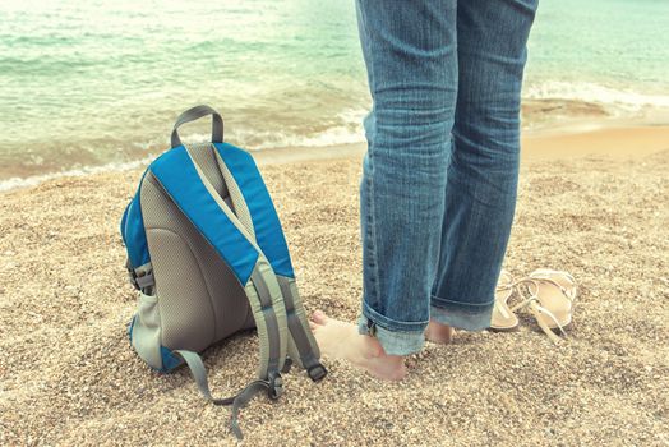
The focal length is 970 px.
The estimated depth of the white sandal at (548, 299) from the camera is 2.09 m.
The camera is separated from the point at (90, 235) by 2.49 m.
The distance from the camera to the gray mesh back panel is 1.79 m.
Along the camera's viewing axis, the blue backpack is 1.81 m out.
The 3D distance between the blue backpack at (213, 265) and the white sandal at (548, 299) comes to 0.74 m.
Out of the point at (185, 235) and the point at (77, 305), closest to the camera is the point at (185, 235).
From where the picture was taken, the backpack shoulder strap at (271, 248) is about 1.80 m away.
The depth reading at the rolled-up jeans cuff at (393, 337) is 1.69 m.
